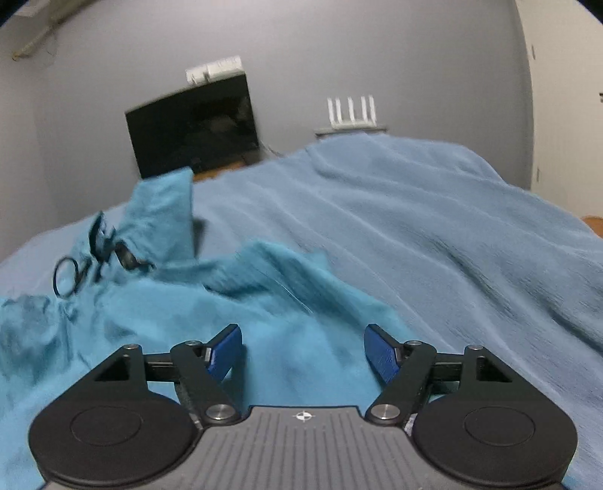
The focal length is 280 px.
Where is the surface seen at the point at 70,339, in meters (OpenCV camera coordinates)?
(-0.270, 0.093, 0.241)

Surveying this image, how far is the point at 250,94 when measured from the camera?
5.135 feet

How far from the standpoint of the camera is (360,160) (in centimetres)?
60.3

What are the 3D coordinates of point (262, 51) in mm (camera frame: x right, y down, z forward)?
(-243, -1321, 1437)

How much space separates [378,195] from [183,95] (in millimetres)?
1485

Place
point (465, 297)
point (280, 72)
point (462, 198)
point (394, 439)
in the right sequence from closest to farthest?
point (394, 439) → point (465, 297) → point (462, 198) → point (280, 72)

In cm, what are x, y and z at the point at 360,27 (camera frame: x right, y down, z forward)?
(38.8, -152.6, 136.5)

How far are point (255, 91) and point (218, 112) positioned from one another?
31.0 cm

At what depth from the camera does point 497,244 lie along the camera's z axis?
267 millimetres

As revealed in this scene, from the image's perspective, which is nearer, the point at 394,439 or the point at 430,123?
the point at 394,439

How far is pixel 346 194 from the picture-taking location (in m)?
0.486

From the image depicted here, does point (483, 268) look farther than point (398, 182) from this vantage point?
No

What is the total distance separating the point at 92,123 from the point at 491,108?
3.053 metres

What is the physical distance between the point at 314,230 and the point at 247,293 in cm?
21.0

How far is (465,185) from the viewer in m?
0.382

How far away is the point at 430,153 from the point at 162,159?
1549 millimetres

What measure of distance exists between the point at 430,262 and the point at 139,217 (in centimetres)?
39.1

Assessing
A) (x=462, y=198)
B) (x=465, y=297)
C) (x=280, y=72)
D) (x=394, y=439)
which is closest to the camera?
(x=394, y=439)

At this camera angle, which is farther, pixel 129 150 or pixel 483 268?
pixel 129 150

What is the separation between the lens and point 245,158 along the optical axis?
1.721 metres

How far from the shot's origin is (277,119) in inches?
64.99

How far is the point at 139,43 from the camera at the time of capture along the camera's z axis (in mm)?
1284

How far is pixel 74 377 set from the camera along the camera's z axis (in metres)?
0.187
